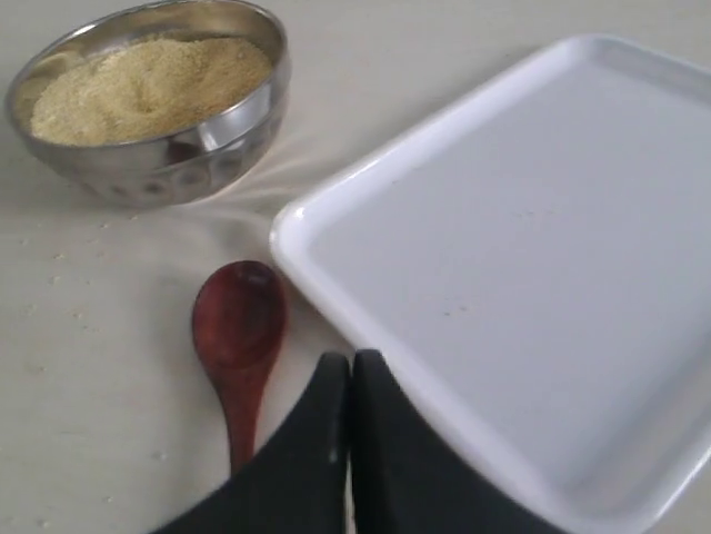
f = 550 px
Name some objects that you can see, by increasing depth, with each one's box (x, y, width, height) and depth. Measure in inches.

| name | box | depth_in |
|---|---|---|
| red wooden spoon | [192, 260, 96, 214] | 9.1 |
| metal bowl | [6, 0, 284, 208] | 9.6 |
| white plastic tray | [272, 36, 439, 498] | 9.9 |
| yellow granular food | [31, 38, 241, 108] | 12.0 |

